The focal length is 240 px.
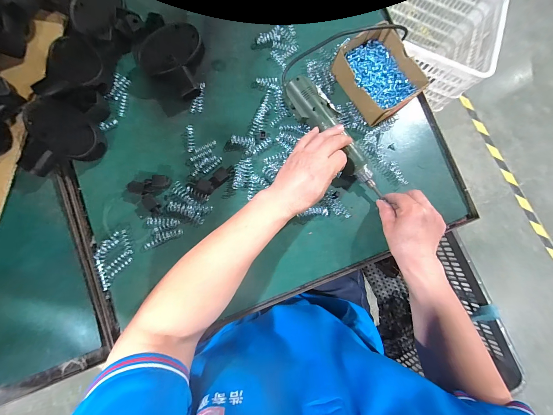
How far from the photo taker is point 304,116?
391 millimetres

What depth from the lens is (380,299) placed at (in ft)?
3.725

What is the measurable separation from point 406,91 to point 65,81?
0.555 metres

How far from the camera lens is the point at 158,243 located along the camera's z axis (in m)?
0.371

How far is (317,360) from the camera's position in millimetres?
270

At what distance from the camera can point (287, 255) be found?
15.14 inches

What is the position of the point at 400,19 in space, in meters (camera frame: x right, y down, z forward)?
(0.582, -0.887, 1.127)

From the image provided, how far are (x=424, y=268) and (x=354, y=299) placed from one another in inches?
7.80

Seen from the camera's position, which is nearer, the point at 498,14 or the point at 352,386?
the point at 352,386

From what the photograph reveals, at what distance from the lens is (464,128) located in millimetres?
1320

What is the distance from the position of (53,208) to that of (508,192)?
1.895 meters

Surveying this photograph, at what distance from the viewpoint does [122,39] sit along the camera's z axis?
0.406 m

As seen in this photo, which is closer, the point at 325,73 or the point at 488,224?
the point at 325,73

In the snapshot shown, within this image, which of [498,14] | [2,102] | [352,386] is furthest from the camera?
[498,14]

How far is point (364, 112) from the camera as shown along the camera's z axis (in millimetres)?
426

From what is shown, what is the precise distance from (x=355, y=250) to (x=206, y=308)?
9.78 inches

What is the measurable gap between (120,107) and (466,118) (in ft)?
5.437

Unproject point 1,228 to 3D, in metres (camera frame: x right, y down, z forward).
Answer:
(-0.399, 0.031, 0.347)

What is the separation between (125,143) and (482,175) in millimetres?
1612

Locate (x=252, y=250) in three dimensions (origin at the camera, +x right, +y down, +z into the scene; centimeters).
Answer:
(-3.1, 5.5, 30.6)

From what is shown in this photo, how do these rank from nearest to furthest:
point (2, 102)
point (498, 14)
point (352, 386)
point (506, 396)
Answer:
1. point (352, 386)
2. point (506, 396)
3. point (2, 102)
4. point (498, 14)

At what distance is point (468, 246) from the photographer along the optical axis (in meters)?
1.398

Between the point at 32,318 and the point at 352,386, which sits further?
the point at 32,318
